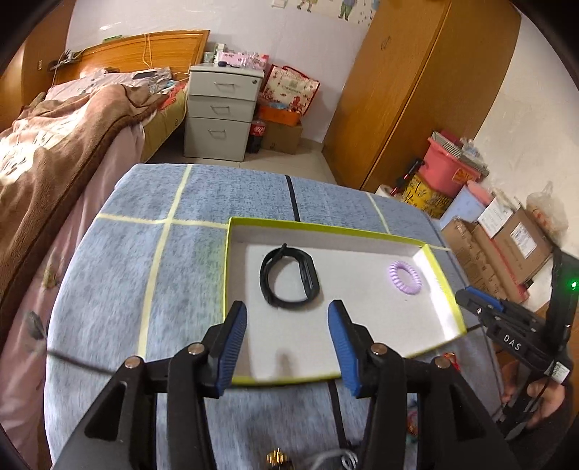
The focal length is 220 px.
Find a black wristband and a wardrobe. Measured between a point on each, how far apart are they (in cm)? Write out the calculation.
Black wristband: pixel (308, 274), depth ≈ 21.1 cm
Wardrobe: pixel (393, 92), depth ≈ 78.6 cm
Difference in the image plane ≈ 92.6 cm
Depth difference = 78.6 - 21.1 = 57.5 cm
Total distance = √(difference in the image plane² + depth difference²) = √(92.6² + 57.5²) = 109.0 cm
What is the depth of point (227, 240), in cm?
19.2
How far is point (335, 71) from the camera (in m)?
1.214
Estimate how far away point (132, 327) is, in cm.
14.3
